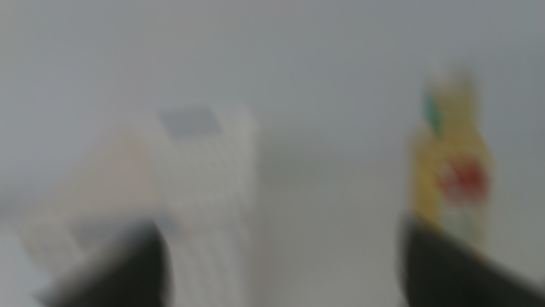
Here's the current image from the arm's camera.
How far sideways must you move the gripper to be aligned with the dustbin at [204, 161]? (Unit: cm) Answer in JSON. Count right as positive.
{"right_cm": -9.8}

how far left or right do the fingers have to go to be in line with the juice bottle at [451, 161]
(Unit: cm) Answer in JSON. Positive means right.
{"right_cm": 14.1}

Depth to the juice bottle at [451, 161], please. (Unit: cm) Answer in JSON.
{"result_cm": 31.5}

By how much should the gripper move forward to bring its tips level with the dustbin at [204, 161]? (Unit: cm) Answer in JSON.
{"result_cm": 40.1}

